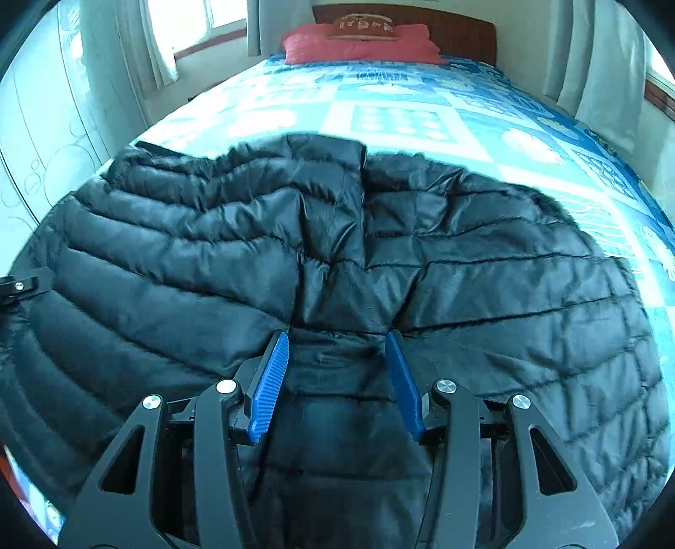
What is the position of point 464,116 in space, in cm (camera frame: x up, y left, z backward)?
(30.0, -24.3, -38.5)

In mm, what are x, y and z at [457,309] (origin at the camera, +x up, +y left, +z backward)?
(-21, -71, -140)

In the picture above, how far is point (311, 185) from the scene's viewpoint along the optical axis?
0.558ft

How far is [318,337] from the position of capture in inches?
5.46

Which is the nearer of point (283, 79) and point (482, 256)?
point (482, 256)

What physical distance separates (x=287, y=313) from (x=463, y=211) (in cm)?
14.4

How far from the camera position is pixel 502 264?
150 millimetres

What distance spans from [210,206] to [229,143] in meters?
0.21

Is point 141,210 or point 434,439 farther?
point 141,210

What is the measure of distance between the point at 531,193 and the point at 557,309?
11.8 centimetres

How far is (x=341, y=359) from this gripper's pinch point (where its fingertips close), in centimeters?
1.2

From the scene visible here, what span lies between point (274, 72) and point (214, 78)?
95.0 cm

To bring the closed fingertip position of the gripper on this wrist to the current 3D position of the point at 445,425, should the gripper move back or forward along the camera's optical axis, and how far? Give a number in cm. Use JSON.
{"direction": "back", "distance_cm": 6.8}

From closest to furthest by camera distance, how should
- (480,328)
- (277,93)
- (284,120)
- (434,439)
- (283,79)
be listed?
(434,439) → (480,328) → (284,120) → (277,93) → (283,79)

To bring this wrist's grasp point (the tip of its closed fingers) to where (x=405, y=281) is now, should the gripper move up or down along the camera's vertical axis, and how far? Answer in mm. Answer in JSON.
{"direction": "up", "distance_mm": 31}

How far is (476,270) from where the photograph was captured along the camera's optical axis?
0.15 metres

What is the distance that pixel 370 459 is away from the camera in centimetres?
10.3

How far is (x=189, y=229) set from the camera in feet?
0.55

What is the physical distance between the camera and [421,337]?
5.38 inches

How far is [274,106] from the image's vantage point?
0.44 m

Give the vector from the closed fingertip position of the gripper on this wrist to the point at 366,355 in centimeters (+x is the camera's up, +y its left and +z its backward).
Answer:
(-0.8, -1.5, -0.6)

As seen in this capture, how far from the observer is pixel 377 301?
0.14 meters

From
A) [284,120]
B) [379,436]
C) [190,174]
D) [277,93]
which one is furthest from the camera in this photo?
[277,93]

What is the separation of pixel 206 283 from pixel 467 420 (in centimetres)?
14.8

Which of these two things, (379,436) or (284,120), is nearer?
(379,436)

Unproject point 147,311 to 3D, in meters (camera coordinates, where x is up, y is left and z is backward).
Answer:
(-0.024, 0.121, -0.130)

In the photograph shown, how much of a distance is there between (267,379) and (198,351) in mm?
63
